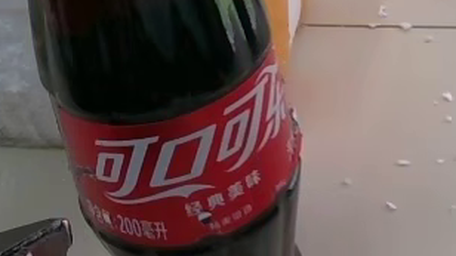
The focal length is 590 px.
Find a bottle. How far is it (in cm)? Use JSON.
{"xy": [159, 74], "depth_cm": 10.6}
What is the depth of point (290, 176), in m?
0.137
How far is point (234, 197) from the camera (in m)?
0.123
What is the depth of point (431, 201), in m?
0.223
